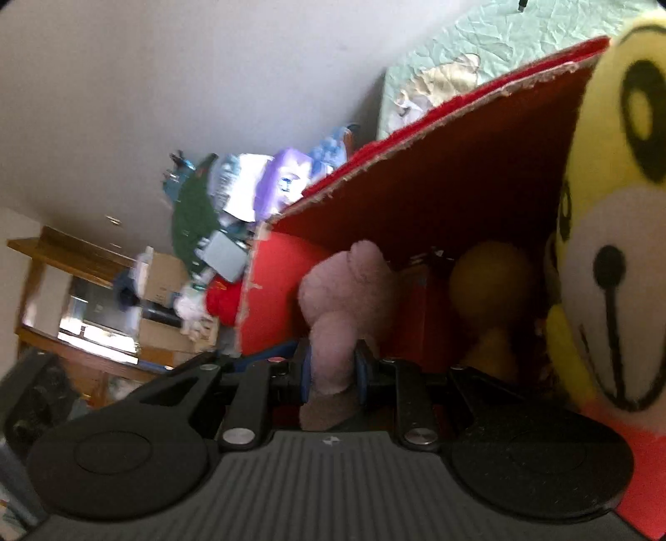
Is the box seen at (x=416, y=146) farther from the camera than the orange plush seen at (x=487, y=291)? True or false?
false

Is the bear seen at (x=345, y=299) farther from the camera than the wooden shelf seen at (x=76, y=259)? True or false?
false

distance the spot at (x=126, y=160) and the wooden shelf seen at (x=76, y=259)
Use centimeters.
Around 139.6 centimeters.

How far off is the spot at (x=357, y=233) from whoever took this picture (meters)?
0.213 meters or so.

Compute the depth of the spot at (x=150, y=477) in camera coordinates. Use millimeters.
About 37 millimeters from the camera.

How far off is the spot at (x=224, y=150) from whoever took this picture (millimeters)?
Depth: 737 millimeters.

